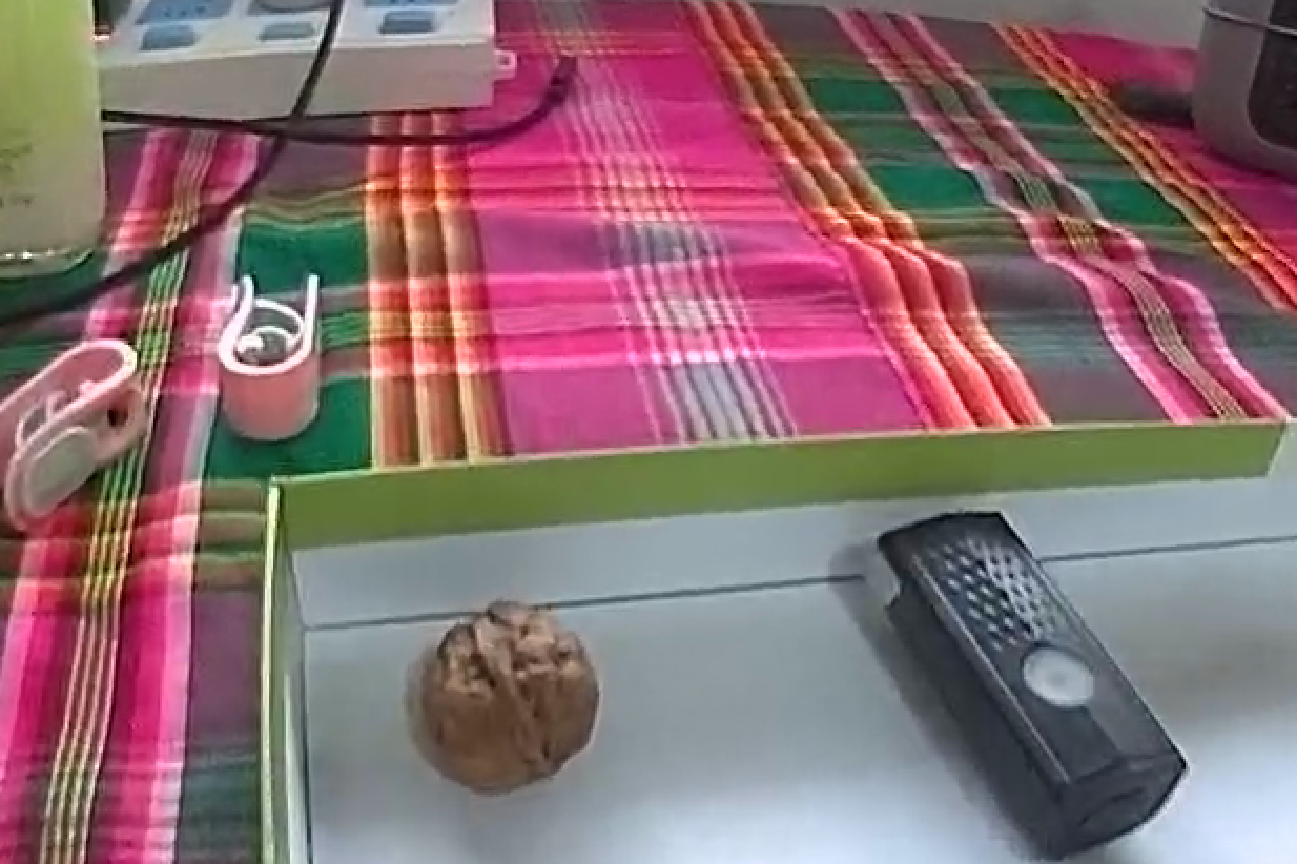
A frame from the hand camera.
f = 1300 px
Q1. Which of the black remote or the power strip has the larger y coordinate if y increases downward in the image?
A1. the black remote

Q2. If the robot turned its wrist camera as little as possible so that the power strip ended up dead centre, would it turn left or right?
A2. left

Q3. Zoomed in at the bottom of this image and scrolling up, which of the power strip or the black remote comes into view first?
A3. the black remote

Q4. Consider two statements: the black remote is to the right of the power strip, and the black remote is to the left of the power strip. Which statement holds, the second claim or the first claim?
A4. the first claim

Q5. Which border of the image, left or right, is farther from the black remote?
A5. left

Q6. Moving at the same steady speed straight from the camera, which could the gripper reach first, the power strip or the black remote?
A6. the black remote

